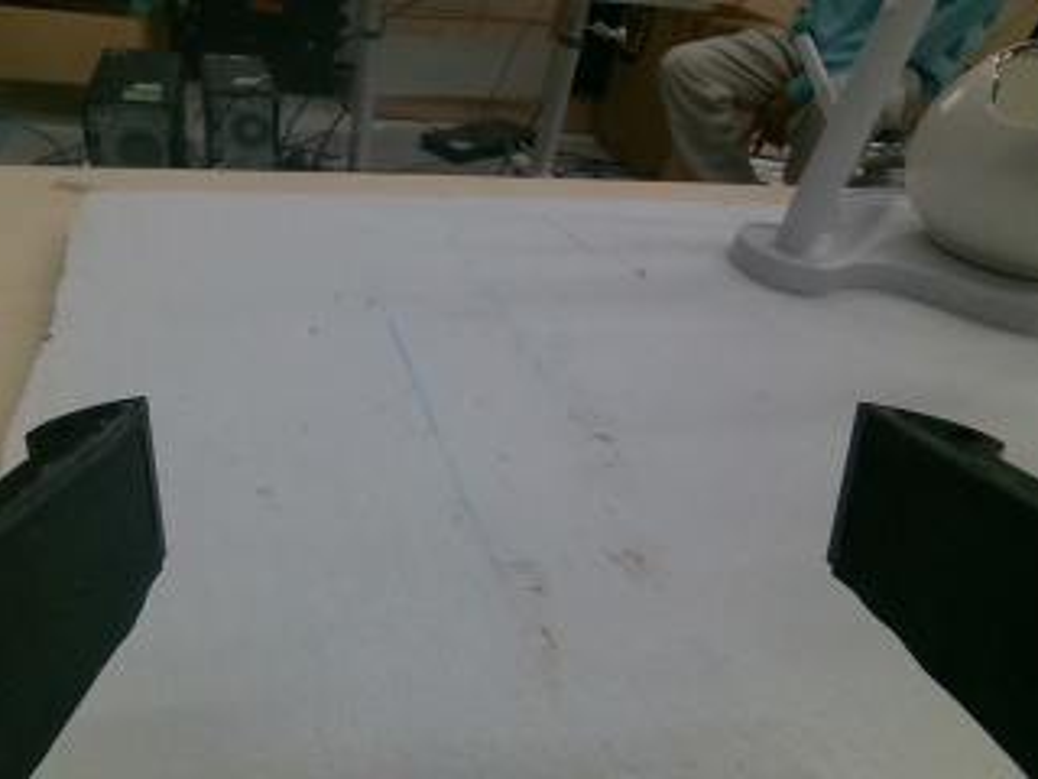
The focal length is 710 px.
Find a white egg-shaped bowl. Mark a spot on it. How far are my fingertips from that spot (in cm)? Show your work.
Where the fingertips would meet: at (485, 435), depth: about 11.4 cm
White egg-shaped bowl: at (1010, 147), depth: about 35.5 cm
Forward = object depth - fingertip depth = 35.5 - 11.4 = 24.1 cm
Right of the fingertips: about 28.8 cm
Down from the fingertips: about -13.0 cm
Straight-line distance = sqrt(forward^2 + right^2 + down^2) = sqrt(24.1^2 + 28.8^2 + (-13.0)^2) = 39.7 cm
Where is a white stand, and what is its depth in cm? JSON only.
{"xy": [848, 241], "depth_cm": 40.4}
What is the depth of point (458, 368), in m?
0.28
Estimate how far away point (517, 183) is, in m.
0.49
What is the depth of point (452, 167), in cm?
225.5
